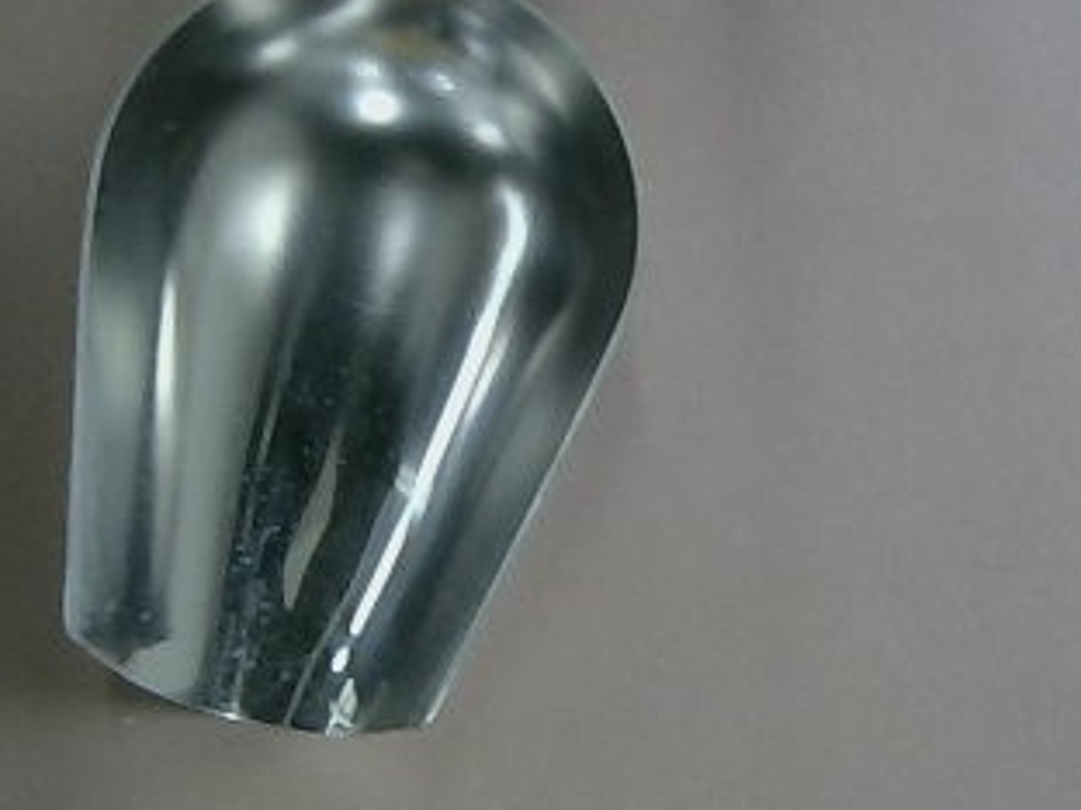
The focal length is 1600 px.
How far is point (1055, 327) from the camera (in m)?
0.34
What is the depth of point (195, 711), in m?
0.32
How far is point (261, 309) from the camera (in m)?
0.29
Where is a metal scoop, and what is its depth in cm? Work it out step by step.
Pixel: (362, 233)
Endpoints: (113, 117), (630, 174)
Size in pixels = √((630 − 113)² + (174 − 117)²) = 520 px
Real size ≈ 9.1 cm
Distance = focal length × real size ÷ size in pixels = 1600 × 9.1 ÷ 520 = 28.0 cm
